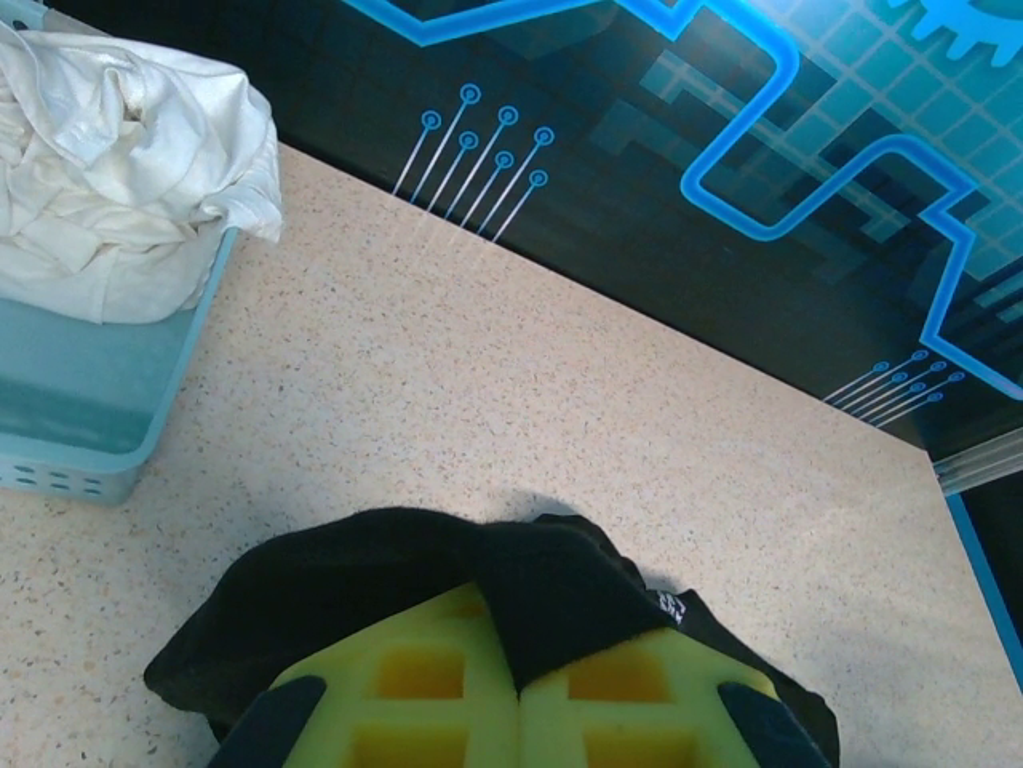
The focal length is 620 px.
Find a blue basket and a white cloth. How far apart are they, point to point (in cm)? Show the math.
Blue basket: at (87, 391), depth ≈ 36.7 cm
White cloth: at (139, 148), depth ≈ 35.5 cm
Difference across the image ≈ 14.5 cm
Depth difference = 36.7 - 35.5 = 1.2 cm
Total distance = √(difference across the image² + depth difference²) = √(14.5² + 1.2²) = 14.5 cm
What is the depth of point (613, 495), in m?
0.546
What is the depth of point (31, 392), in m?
0.352
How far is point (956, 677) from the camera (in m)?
0.666
